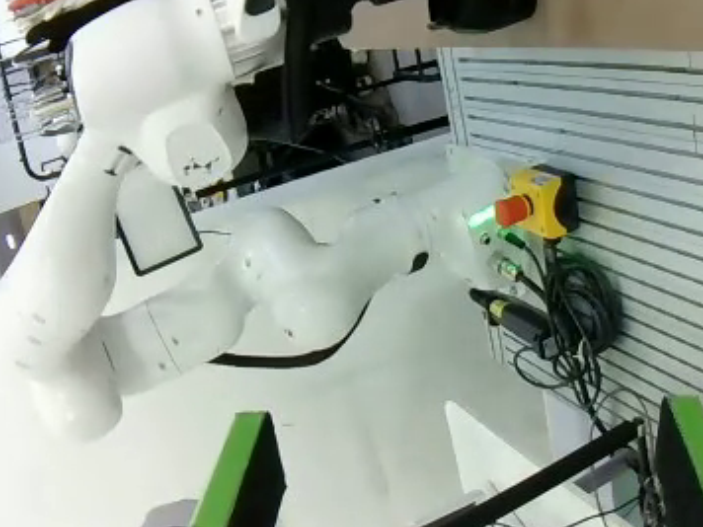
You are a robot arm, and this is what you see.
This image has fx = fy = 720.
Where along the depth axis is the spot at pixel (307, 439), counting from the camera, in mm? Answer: 1315 millimetres.
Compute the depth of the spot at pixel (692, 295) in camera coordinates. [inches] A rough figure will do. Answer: 30 inches.
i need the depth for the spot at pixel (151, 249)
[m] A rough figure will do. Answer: 1.21 metres.
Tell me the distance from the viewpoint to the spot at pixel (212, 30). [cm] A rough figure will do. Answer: 51 centimetres.
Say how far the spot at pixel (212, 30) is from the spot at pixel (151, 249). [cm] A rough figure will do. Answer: 75 centimetres.
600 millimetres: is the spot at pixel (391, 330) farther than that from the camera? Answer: Yep.
